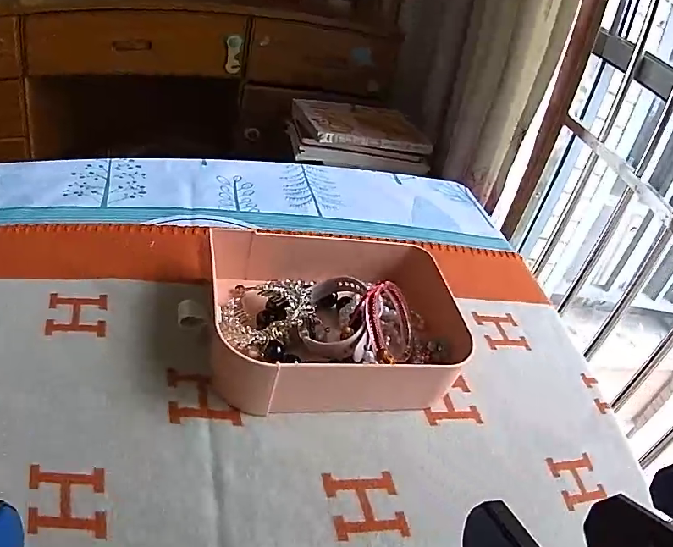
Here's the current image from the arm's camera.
Can you estimate how far the spot at 267,486 is from the spot at 83,486?
1: 47 millimetres
2: 106 millimetres
3: 70 millimetres
4: 31 millimetres
2
distance from camera to the spot at 267,486?
1: 277 millimetres
2: 184 millimetres
1
What's the camera's distance to the spot at 246,385?
1: 565 millimetres
2: 298 millimetres
3: 157 millimetres
2
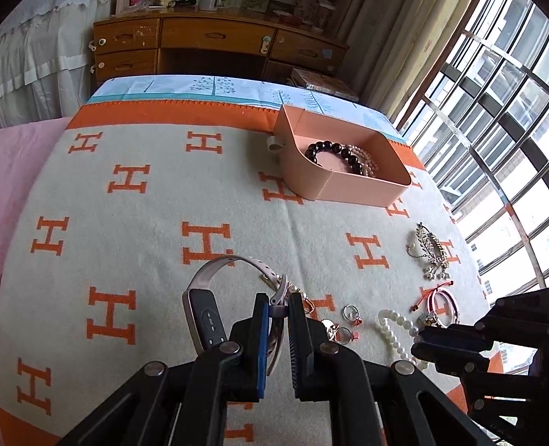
Can you estimate how far the spot at 438,268 is from the spot at 216,335?
1: 145 millimetres
2: 303 millimetres
3: 209 millimetres
4: 439 millimetres
2
distance from camera to the spot at 438,268?
1: 278 millimetres
2: 602 millimetres
1
What's the camera's distance to the spot at 330,139?
1: 122 millimetres
2: 615 millimetres
3: 209 millimetres
4: 359 millimetres
4
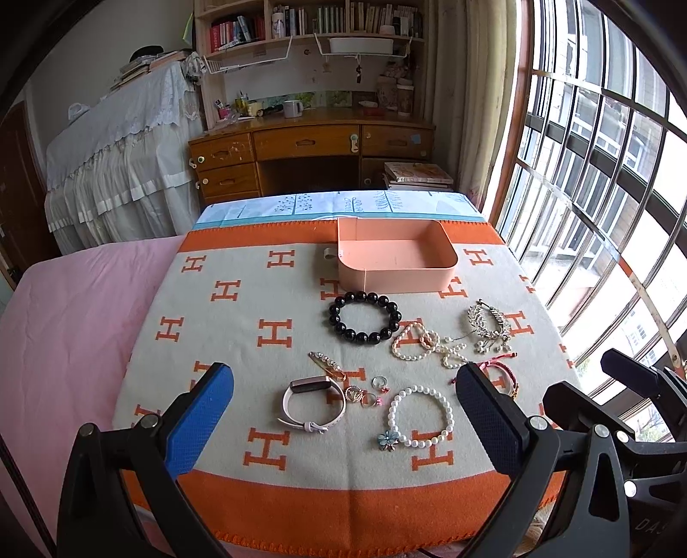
Can you estimate how far the spot at 408,368 is from the spot at 148,117?
1: 3274 millimetres
2: 741 millimetres
3: 1558 millimetres
3
distance from camera to the spot at 222,224?
1: 57 millimetres
2: 520 millimetres
3: 119 millimetres
4: 249 millimetres
2
What's the camera's distance to the spot at 399,344?
1: 317 millimetres
2: 196 millimetres
1
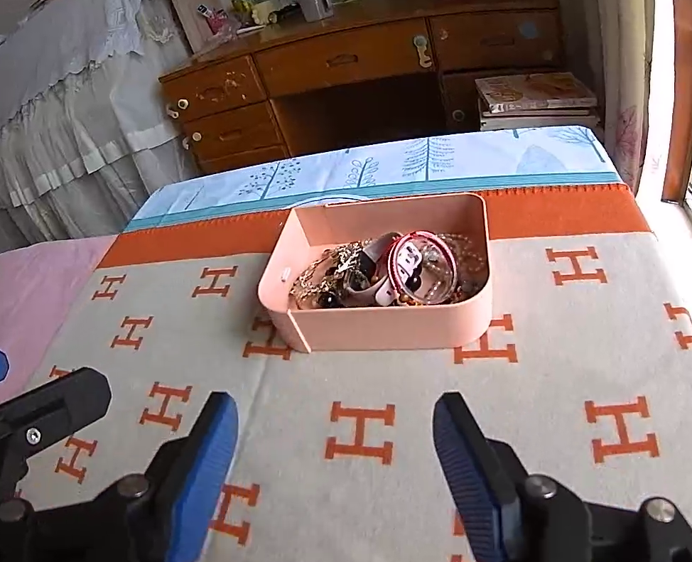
Can you estimate how far the spot at 361,47 is from the spot at 138,359?
1: 493 millimetres
2: 970 millimetres
3: 1910 millimetres
2
distance from camera to the spot at 297,397?
1: 91 millimetres
2: 137 millimetres
3: 206 millimetres
4: 310 millimetres
4
What's the camera's distance to the spot at 15,167?
1: 1412 millimetres
2: 988 millimetres
1
